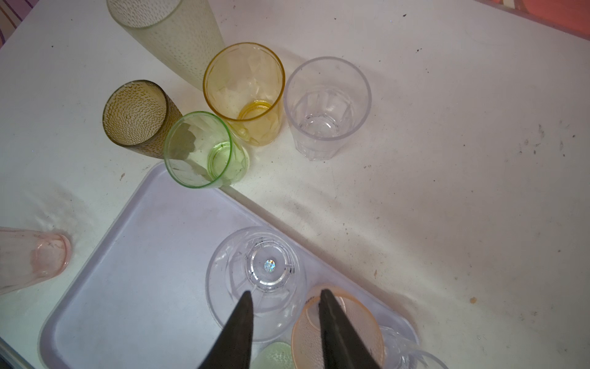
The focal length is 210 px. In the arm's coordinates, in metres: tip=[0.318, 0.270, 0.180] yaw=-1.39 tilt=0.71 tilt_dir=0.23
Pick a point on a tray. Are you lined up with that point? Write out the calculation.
Tray: pixel (130, 317)
Spot straight below the gripper: (292, 263)
Error right in the picture ≈ -0.198 m
Error up in the picture ≈ -0.061 m
Picture right, in the arm's axes = (cos(yaw), sin(yaw)) = (cos(-1.39), sin(-1.39)) = (0.180, -0.984)
Picture up, in the arm's axes = (-sin(yaw), cos(yaw)) = (0.984, 0.180)
Move = error right × picture right + error up × picture up = -0.198 × (0.180, -0.984) + (-0.061) × (0.984, 0.180) = (-0.096, 0.184) m
Target = tip + move = (0.318, 0.270) + (-0.096, 0.184) = (0.222, 0.454) m
Distance to move = √((-0.096)² + 0.184²) = 0.208 m
Lined up (within 0.02 m)? 0.208 ≥ 0.02, so no
